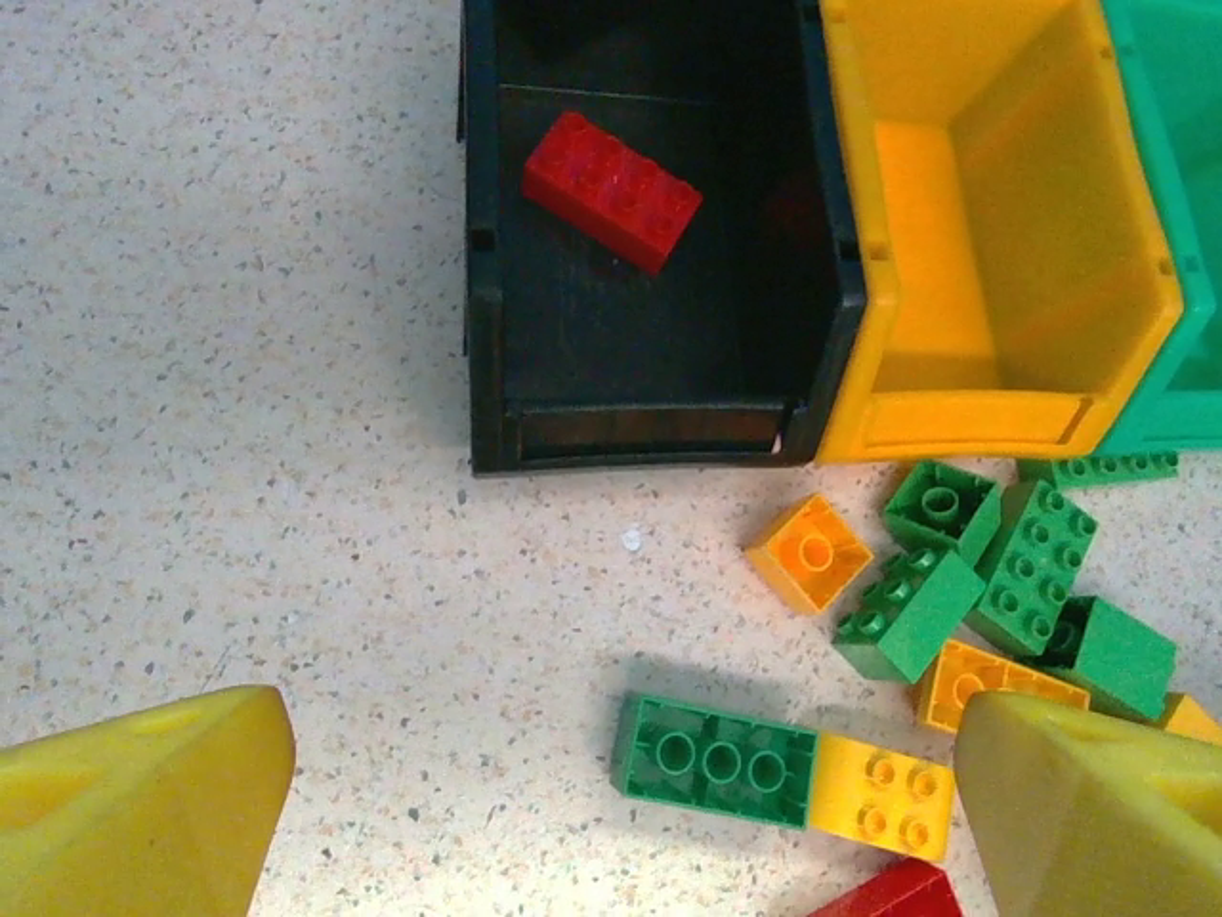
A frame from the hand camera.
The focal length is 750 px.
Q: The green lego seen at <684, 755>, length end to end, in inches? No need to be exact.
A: 3 in
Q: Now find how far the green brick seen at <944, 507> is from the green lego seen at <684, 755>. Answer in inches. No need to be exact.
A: 6 in
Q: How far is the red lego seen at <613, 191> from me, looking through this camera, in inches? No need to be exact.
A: 11 in
